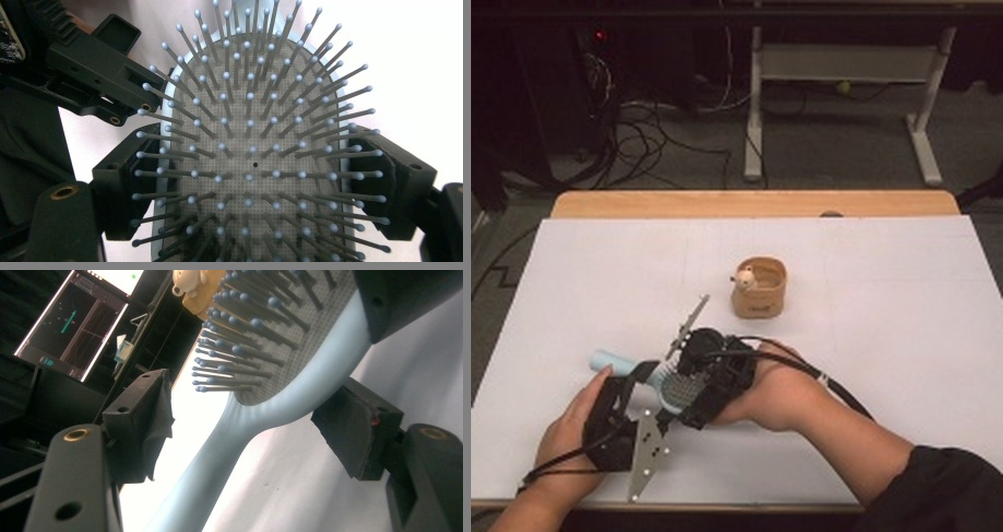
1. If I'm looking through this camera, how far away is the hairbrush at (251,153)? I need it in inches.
approx. 3.2 inches
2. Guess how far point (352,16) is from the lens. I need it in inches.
approx. 6.1 inches
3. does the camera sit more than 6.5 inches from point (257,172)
no
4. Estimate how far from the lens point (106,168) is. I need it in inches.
approx. 2.4 inches
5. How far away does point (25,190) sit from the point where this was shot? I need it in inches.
approx. 8.4 inches
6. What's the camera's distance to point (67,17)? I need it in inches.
approx. 4.0 inches
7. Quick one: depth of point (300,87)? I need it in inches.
approx. 3.4 inches
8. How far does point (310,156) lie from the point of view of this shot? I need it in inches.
approx. 3.2 inches
